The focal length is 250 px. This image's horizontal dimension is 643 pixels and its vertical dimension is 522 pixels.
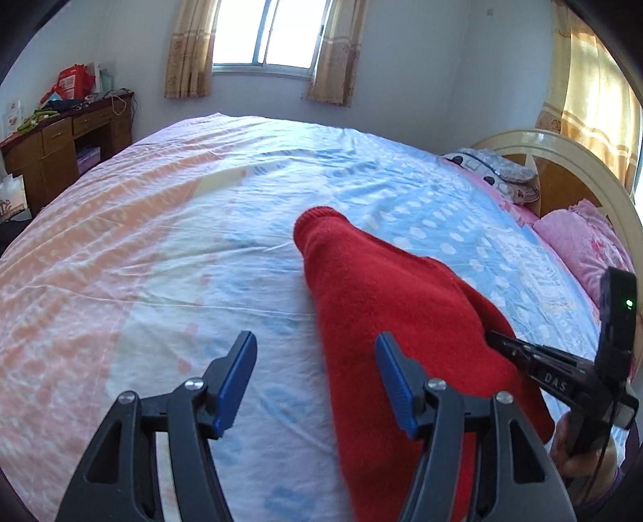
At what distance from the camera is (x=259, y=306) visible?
0.704ft

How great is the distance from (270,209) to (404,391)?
12.44 inches

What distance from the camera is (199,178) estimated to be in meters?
0.35

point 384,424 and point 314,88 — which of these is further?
point 314,88

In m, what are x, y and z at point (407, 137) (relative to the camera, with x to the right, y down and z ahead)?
(0.845, -1.238, 1.862)

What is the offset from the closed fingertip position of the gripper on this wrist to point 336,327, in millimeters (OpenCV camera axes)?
(15, 1, 34)

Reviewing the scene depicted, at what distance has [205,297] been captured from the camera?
20.9cm

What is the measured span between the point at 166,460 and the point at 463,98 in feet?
8.30

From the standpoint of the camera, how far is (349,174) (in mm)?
520

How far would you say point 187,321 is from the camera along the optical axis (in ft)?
0.61

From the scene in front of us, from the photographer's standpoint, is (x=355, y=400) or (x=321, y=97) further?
(x=321, y=97)

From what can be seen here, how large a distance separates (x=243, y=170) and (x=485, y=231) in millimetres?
538

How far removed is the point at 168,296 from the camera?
0.20 meters

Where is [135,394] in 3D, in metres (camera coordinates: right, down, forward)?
(-0.063, 0.042, 0.062)

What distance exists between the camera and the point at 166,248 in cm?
24.1

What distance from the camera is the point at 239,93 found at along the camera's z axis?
1.51 m

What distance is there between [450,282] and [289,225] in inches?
8.26

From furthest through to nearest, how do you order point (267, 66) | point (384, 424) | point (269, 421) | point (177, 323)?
1. point (267, 66)
2. point (177, 323)
3. point (269, 421)
4. point (384, 424)

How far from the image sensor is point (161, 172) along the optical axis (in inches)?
13.61

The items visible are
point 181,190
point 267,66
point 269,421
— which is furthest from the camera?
point 267,66

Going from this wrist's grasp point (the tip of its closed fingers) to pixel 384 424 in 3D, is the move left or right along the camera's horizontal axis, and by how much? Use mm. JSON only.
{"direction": "right", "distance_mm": 37}

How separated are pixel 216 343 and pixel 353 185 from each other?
40.3cm

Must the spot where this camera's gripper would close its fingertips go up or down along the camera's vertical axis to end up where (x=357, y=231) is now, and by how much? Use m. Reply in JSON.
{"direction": "up", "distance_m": 0.078}

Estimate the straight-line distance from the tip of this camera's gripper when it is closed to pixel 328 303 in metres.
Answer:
0.05

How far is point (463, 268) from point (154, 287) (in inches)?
16.08

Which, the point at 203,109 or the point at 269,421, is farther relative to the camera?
the point at 203,109

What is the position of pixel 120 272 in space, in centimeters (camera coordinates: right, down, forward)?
(-20.1, -0.3, 19.8)
